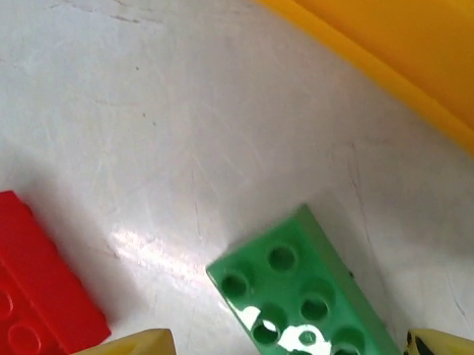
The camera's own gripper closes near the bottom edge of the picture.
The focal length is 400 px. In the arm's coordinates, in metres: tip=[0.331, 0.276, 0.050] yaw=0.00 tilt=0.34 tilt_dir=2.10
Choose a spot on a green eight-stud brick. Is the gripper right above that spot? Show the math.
Green eight-stud brick: at (307, 335)
Where the gripper would land: (300, 315)
Offset right in the image ≈ 0.002 m
Offset up in the image ≈ -0.006 m
Image right, in the arm's axes = (cos(yaw), sin(yaw)) = (cos(0.00), sin(0.00)) = (1.000, 0.000)
Image up, in the arm's axes = (-sin(yaw), cos(yaw)) = (0.000, 1.000)
Move = offset right * image right + offset up * image up = 0.002 * (1.000, 0.000) + (-0.006) * (0.000, 1.000) = (0.002, -0.006) m
Goal = tip + move = (0.331, 0.276) + (0.002, -0.006) = (0.333, 0.270) m
Length of the move = sqrt(0.002^2 + (-0.006)^2) = 0.006 m
Lined up (within 0.02 m)? 0.006 < 0.02, so yes
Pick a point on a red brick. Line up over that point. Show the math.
Red brick: at (23, 280)
Where the gripper would land: (300, 315)
Offset right in the image ≈ -0.090 m
Offset up in the image ≈ 0.004 m
Image right, in the arm's axes = (cos(yaw), sin(yaw)) = (cos(0.00), sin(0.00)) = (1.000, 0.000)
Image up, in the arm's axes = (-sin(yaw), cos(yaw)) = (0.000, 1.000)
Move = offset right * image right + offset up * image up = -0.090 * (1.000, 0.000) + 0.004 * (0.000, 1.000) = (-0.090, 0.004) m
Goal = tip + move = (0.331, 0.276) + (-0.090, 0.004) = (0.241, 0.280) m
Length of the move = sqrt((-0.090)^2 + 0.004^2) = 0.090 m
Lined up to begin with (within 0.02 m)? 0.090 >= 0.02, so no
